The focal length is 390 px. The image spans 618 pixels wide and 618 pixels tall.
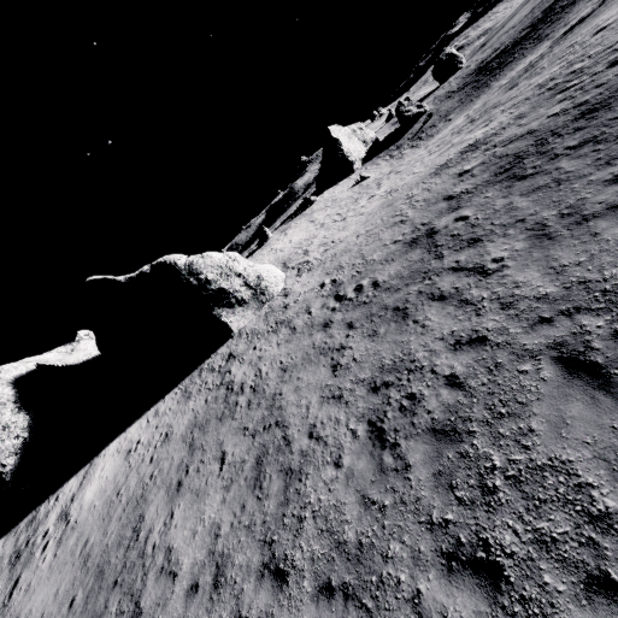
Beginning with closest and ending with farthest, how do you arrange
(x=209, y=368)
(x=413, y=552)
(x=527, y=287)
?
(x=413, y=552)
(x=527, y=287)
(x=209, y=368)

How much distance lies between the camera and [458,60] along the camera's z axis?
6444 cm

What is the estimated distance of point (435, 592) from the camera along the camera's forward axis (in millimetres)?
5082

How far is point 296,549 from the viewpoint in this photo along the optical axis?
24.8 ft

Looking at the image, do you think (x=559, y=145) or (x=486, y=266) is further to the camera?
(x=559, y=145)

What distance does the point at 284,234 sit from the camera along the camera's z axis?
43265mm

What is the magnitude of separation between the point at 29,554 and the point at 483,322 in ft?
66.5

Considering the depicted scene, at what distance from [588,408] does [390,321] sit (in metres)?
6.34

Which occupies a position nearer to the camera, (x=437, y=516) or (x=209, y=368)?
(x=437, y=516)

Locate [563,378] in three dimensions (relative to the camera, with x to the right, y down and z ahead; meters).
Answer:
(3.91, 1.06, 5.69)

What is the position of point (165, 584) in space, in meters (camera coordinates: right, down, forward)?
(-3.38, 6.59, 9.89)

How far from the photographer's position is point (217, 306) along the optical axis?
72.3 feet

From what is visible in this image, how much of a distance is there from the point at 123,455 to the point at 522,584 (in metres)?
18.6

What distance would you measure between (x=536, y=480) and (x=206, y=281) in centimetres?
1910

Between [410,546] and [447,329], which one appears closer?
[410,546]

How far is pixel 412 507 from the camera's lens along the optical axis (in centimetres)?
623

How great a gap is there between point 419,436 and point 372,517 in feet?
5.23

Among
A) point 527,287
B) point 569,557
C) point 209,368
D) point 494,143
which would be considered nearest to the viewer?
point 569,557

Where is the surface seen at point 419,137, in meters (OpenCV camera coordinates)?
(14.47, -22.22, 47.94)

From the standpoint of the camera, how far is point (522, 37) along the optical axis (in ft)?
135

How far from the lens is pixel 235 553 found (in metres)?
8.83

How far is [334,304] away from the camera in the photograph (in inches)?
614

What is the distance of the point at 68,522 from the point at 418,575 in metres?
17.4
